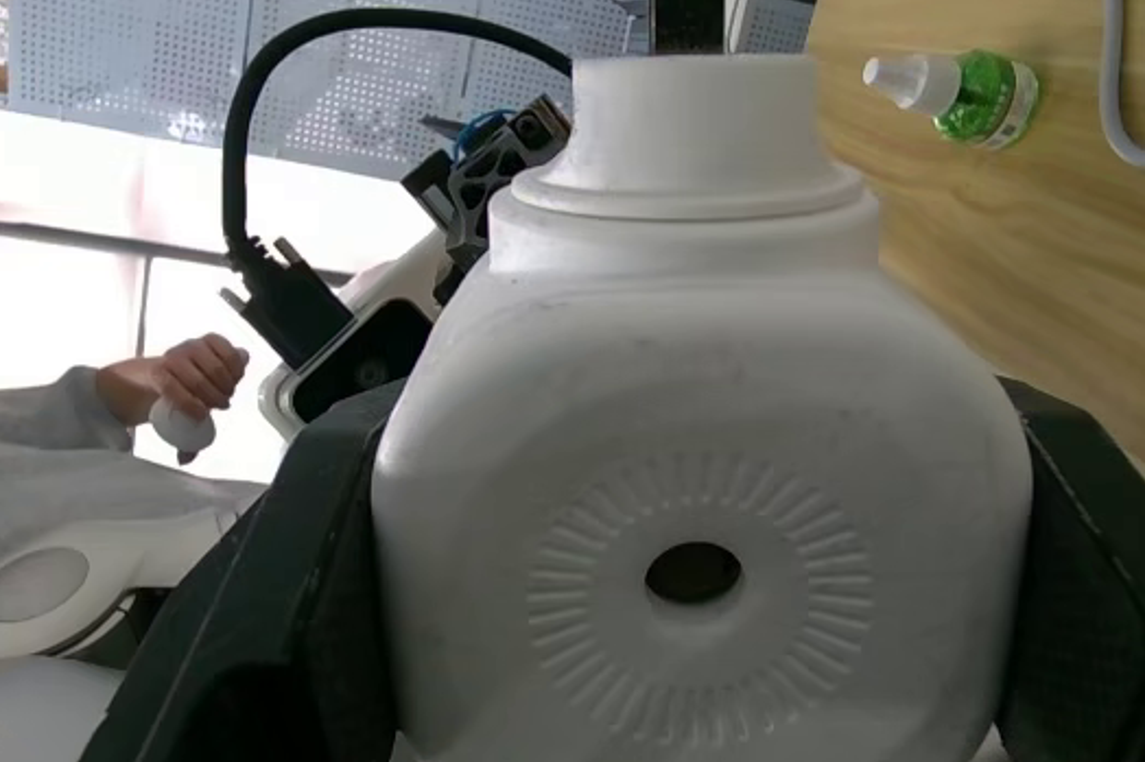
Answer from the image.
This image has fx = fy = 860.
Comparing the white cap at [921, 81] with the bottle, which is smaller in real life?
white cap
Keeping the camera still, which direction would the white cap at [921, 81] have to move to be centred left-to-right in the image? Answer left or right.
left
Does the bottle have to move left or right to be centred horizontally in the picture?
left
